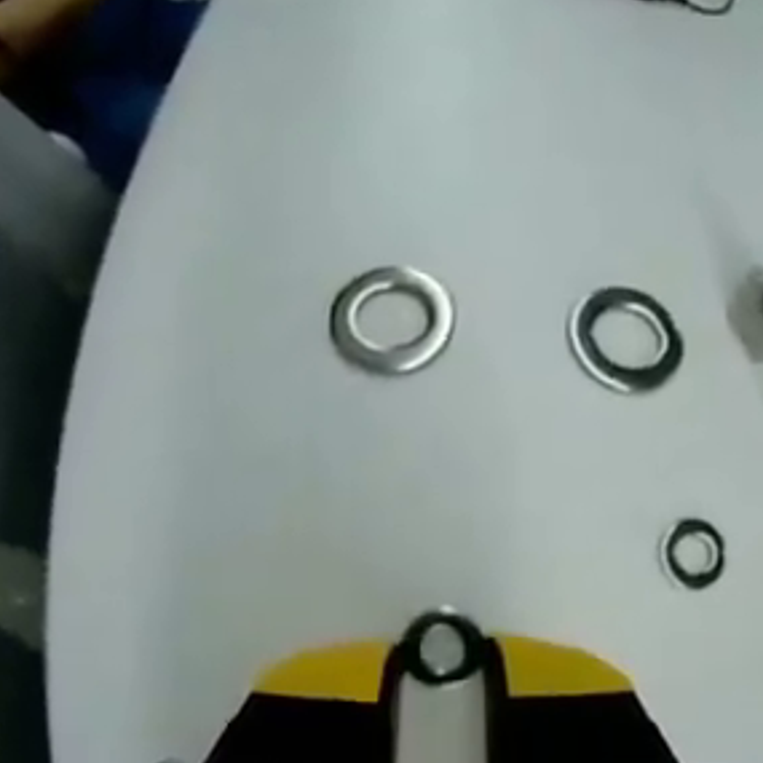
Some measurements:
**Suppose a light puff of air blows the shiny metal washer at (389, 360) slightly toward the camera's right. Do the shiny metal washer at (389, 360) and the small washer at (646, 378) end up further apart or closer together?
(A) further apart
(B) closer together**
B

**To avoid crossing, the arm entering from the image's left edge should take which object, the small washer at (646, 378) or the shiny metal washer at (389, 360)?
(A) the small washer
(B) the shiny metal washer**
B

